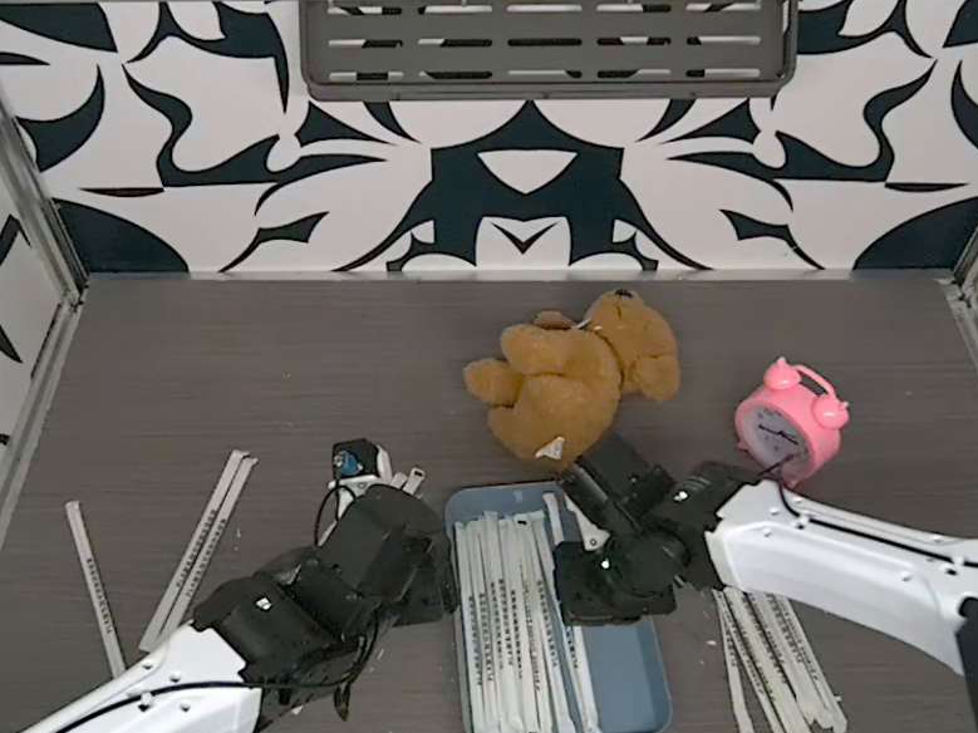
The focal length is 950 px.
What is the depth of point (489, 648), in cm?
91.3
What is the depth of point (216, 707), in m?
0.52
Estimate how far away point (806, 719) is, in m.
0.87
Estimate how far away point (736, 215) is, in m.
1.21
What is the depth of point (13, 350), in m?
1.15
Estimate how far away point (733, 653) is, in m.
0.91
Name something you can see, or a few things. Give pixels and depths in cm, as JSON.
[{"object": "brown teddy bear", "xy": [555, 384], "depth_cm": 97.6}, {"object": "pink alarm clock", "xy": [790, 429], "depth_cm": 99.3}, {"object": "lone wrapped straw", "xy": [77, 521], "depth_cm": 100.2}]
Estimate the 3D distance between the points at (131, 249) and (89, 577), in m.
0.46
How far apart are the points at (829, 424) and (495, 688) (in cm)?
42.6
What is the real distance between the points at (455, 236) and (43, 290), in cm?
54.2
